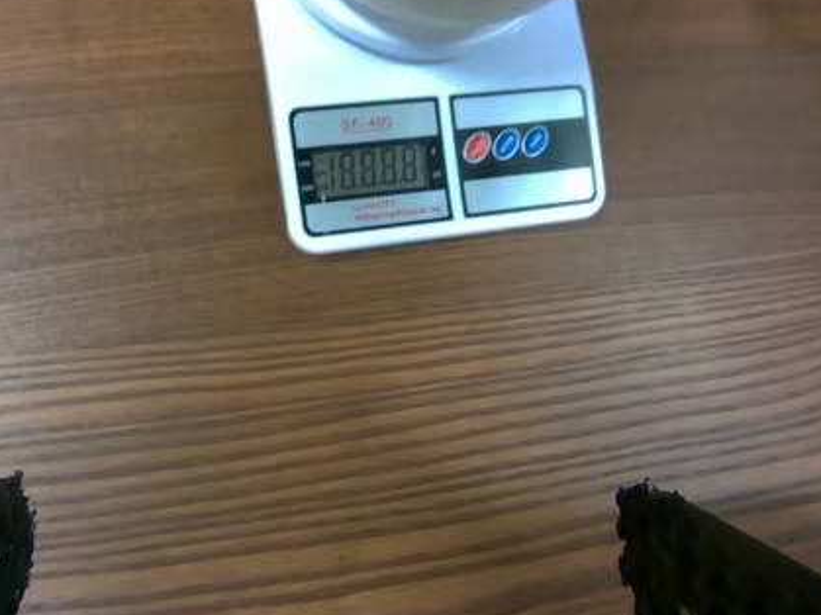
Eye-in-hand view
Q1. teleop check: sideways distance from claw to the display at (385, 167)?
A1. 0.020 m right

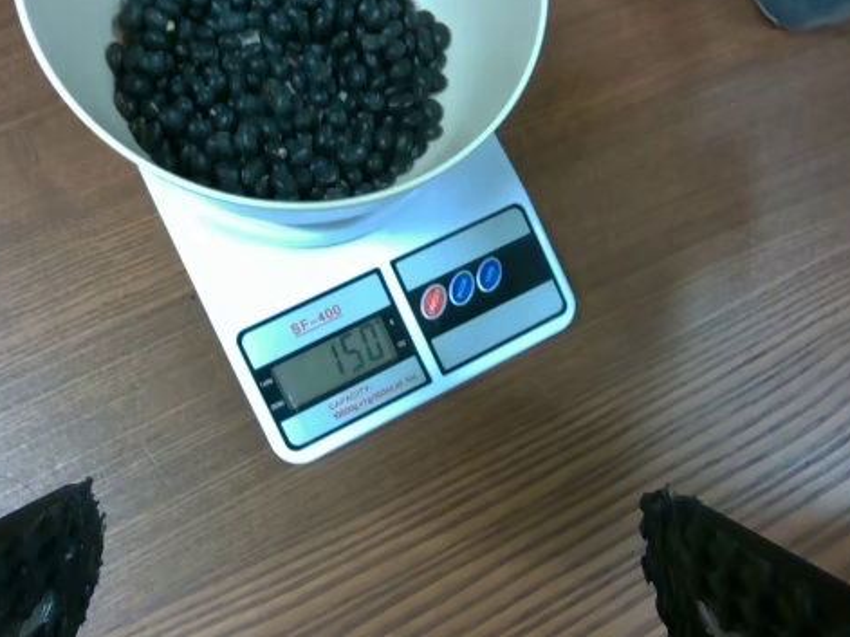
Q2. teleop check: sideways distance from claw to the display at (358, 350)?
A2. 0.012 m left

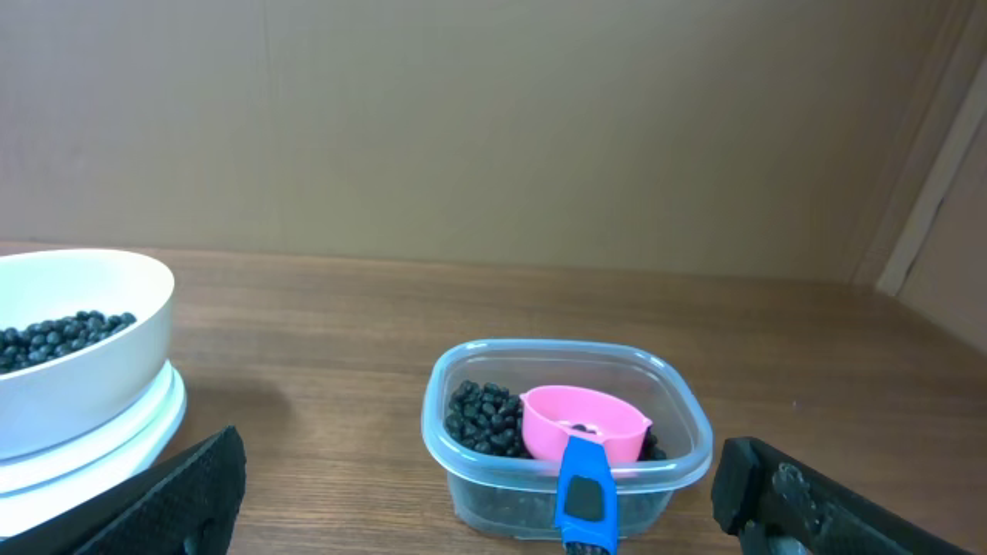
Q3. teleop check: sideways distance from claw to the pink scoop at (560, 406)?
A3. 0.045 m right

